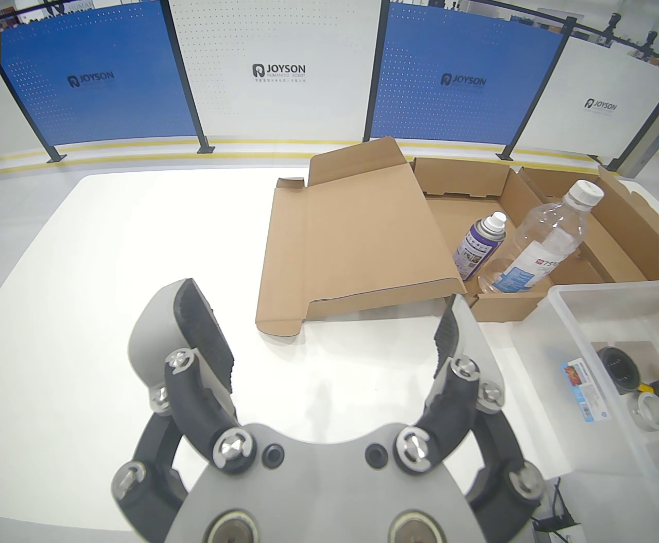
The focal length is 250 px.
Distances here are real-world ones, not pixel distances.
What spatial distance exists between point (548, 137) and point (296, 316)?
10.559 ft

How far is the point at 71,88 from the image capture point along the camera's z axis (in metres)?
1.715

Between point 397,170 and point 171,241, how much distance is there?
1.392ft

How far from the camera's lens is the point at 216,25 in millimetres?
1534

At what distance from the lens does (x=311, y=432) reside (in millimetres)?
259

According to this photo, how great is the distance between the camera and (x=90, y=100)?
5.910 feet

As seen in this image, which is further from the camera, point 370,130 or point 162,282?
point 370,130

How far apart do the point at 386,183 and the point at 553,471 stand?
45.8cm

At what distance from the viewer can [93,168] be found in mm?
2076

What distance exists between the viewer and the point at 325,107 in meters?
1.986

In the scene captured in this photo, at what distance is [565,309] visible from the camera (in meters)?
0.247

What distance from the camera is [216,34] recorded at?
1572 mm

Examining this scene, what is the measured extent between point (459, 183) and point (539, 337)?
0.339 m

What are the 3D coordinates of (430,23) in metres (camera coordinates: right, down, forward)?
(0.732, -1.770, 1.548)

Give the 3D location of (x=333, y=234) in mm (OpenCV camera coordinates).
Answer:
(18, -76, 403)

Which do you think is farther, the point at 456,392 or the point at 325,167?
the point at 325,167

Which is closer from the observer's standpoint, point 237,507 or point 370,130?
point 237,507

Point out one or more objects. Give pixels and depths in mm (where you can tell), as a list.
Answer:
- spray can [482,247]: 324 mm
- clear bottle [540,247]
- labelled packet [584,383]: 226 mm
